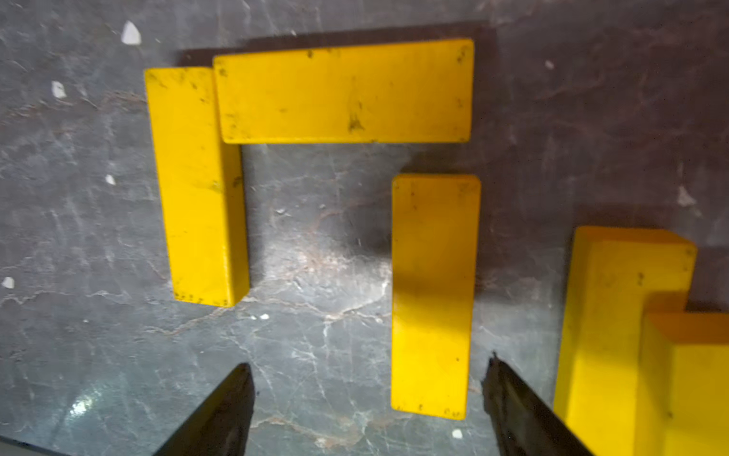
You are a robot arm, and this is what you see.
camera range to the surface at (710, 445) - 10.0 cm
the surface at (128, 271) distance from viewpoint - 16.7 cm
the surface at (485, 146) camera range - 11.7 cm
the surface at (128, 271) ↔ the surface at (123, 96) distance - 8.1 cm
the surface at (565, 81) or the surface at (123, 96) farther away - the surface at (123, 96)
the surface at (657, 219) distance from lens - 11.2 cm
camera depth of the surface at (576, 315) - 11.4 cm
